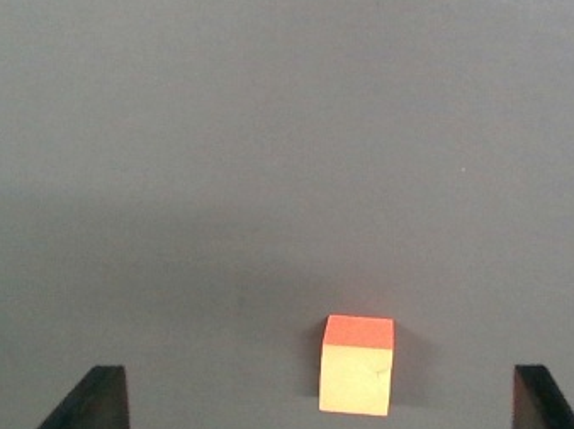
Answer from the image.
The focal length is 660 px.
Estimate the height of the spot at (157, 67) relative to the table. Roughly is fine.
0 millimeters
